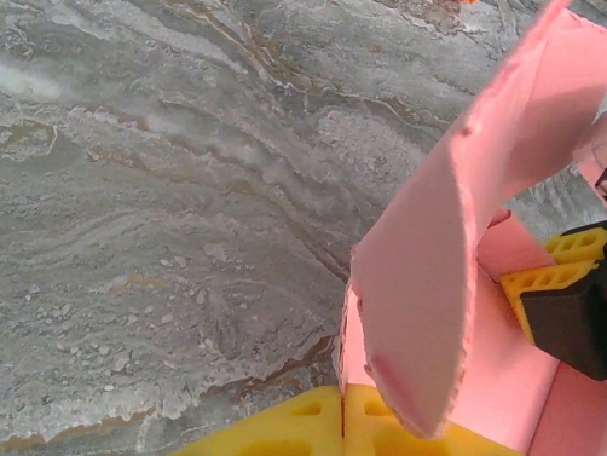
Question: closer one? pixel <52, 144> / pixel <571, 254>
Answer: pixel <52, 144>

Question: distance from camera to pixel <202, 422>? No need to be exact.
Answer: approximately 18 cm

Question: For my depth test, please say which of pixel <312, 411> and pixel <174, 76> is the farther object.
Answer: pixel <174, 76>

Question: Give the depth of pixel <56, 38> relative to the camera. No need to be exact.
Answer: approximately 21 cm

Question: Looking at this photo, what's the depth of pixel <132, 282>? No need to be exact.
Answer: approximately 19 cm

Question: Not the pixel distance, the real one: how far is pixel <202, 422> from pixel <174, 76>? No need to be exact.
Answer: approximately 15 cm

